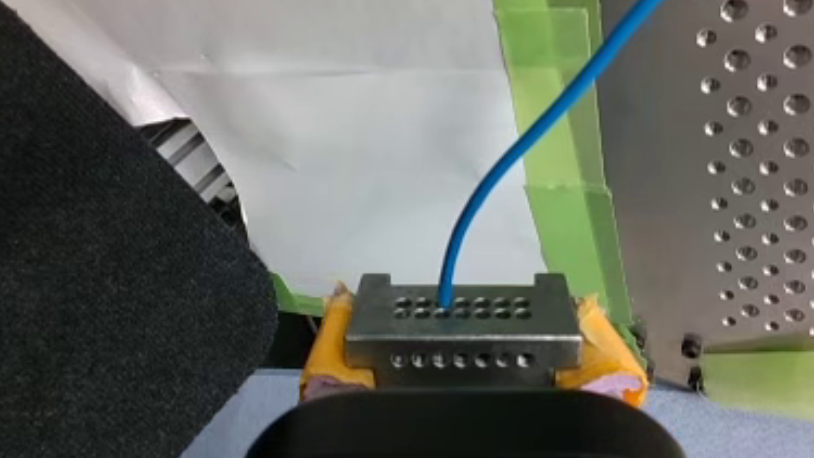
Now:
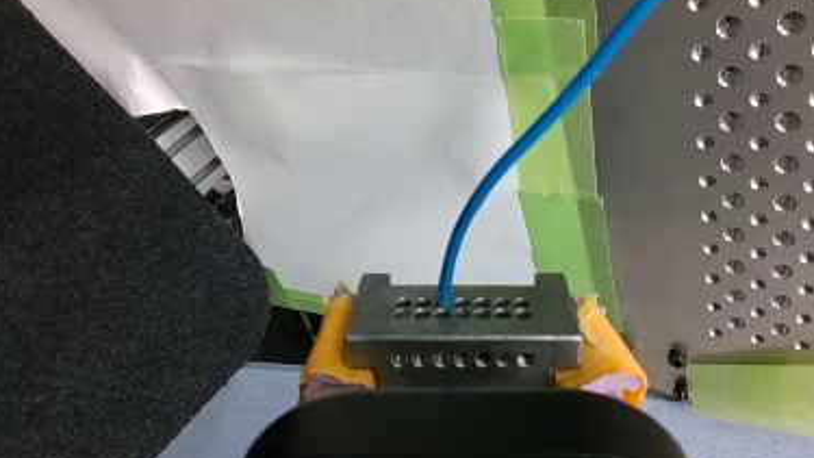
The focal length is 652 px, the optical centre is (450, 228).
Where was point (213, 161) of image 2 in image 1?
[216, 168]
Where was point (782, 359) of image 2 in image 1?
[798, 345]
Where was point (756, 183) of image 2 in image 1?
[766, 168]
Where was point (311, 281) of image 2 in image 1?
[317, 285]
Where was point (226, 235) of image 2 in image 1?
[231, 242]
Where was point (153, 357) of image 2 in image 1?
[162, 367]
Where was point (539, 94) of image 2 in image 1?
[543, 87]
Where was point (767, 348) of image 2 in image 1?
[782, 335]
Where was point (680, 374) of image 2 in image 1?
[694, 365]
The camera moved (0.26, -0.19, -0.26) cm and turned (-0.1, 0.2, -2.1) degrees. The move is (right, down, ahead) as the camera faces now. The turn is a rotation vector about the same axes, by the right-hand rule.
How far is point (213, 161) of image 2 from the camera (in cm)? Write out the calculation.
In image 1: (216, 168)
Lens distortion: small
Without the rotation = (216, 168) rotated by (0.1, -0.2, 2.1) degrees = (216, 158)
Disparity in x = 216 - 213 = 3 px, too small to triangulate
Depth ≈ 50.5 cm
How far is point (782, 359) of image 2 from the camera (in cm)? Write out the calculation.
In image 1: (798, 345)
Lens distortion: small
Without the rotation = (798, 345) rotated by (0.1, -0.2, 2.1) degrees = (790, 356)
Disparity in x = 790 - 782 = 8 px, too small to triangulate
Depth ≈ 33.5 cm
